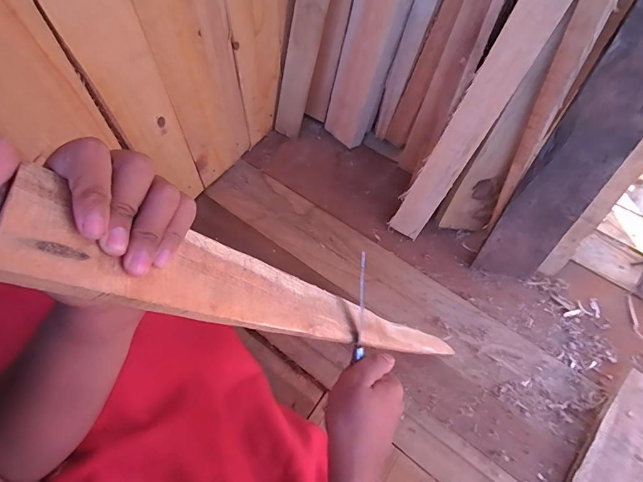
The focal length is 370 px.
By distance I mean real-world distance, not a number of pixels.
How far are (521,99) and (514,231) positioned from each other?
202 mm

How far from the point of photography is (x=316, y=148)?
31.86 inches

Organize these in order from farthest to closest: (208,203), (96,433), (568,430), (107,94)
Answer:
1. (208,203)
2. (568,430)
3. (107,94)
4. (96,433)

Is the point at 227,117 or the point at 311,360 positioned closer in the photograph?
the point at 311,360

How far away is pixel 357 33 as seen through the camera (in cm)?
68.7

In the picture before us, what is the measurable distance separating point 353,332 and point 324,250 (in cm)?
32.3

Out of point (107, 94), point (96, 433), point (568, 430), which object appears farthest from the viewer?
point (568, 430)

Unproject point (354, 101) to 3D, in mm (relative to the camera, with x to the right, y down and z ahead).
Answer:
(62, -279, 739)

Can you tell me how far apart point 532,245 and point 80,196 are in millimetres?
644

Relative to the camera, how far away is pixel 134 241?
0.201 meters

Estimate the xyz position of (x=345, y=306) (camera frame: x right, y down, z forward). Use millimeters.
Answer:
(24, 69, 390)

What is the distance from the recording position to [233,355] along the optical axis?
0.516 metres

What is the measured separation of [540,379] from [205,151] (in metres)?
0.689

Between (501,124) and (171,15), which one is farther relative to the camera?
(501,124)

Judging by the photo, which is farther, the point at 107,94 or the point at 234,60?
the point at 234,60

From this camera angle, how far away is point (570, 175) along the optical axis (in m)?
0.550

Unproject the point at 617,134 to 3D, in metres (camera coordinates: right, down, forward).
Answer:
(0.375, -0.136, 0.506)

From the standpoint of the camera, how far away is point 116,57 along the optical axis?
437mm

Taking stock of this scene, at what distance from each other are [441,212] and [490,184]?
93 millimetres

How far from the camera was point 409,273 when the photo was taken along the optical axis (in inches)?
26.82

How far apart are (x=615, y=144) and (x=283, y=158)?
0.531m

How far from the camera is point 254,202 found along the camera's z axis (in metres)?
0.741

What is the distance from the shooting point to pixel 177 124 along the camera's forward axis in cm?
58.3
